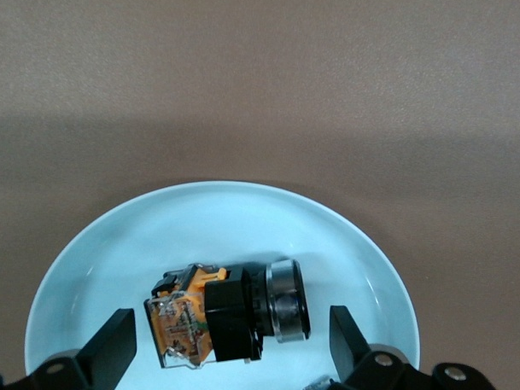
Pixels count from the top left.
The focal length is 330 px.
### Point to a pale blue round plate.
<236, 219>

